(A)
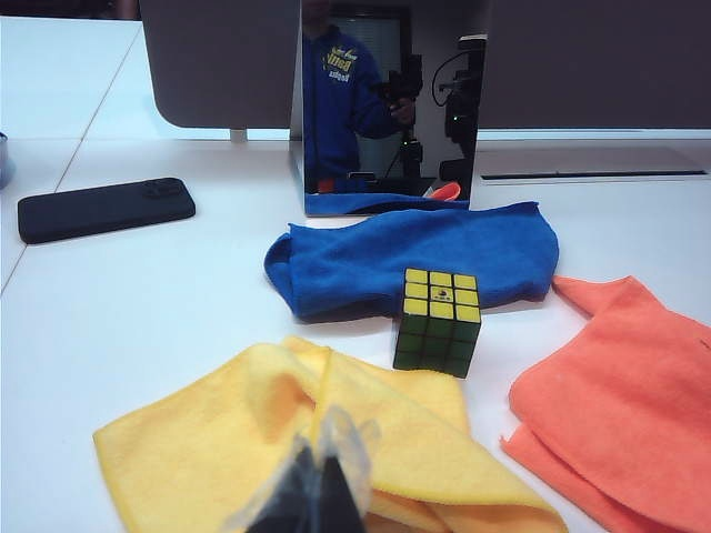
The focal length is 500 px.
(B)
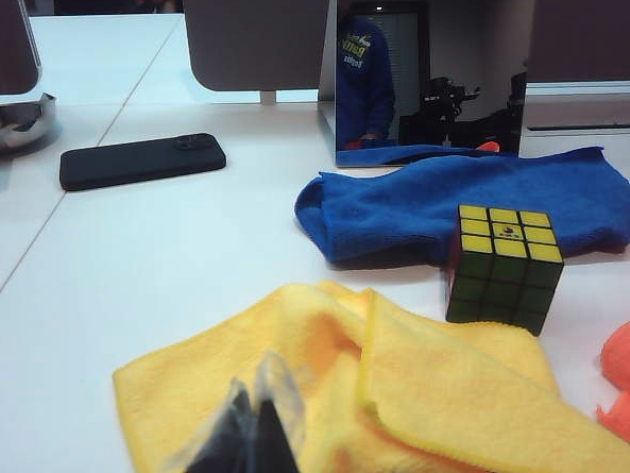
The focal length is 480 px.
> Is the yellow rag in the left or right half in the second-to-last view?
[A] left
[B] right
[A]
